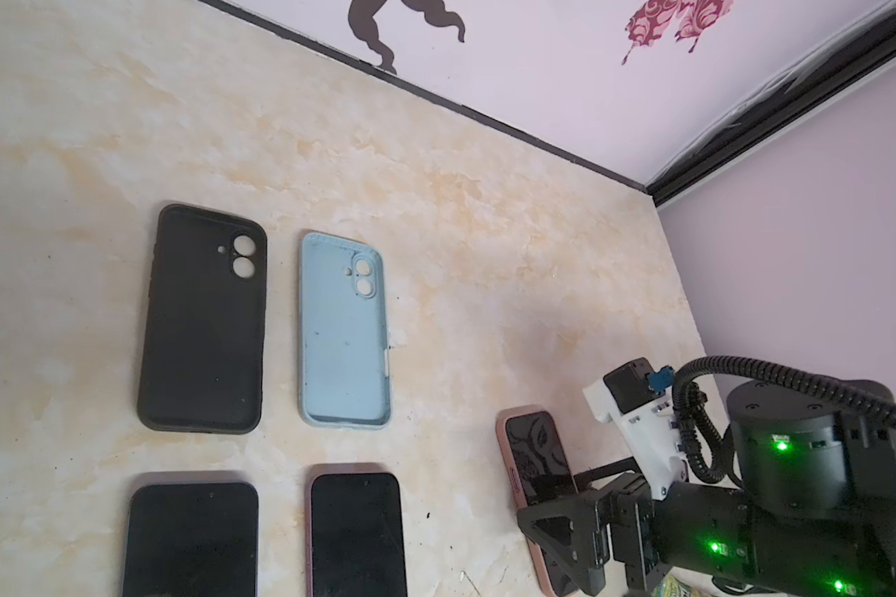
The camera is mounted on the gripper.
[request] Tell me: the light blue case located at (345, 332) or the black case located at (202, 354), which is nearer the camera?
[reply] black case
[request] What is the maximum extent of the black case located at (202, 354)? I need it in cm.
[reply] 15.0
